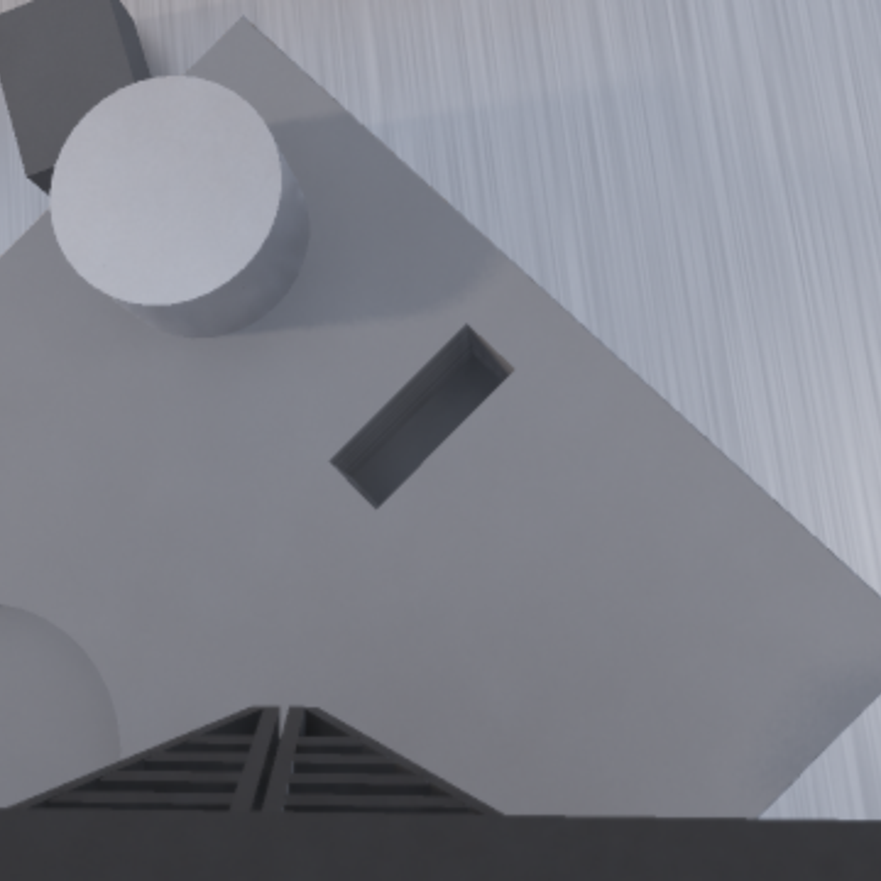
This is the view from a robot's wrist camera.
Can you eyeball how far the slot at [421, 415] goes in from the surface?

23 mm

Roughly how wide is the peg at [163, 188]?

38 mm

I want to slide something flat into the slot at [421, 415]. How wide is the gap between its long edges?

12 mm

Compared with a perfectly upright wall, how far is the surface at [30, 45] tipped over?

90 degrees

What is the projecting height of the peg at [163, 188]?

21 mm

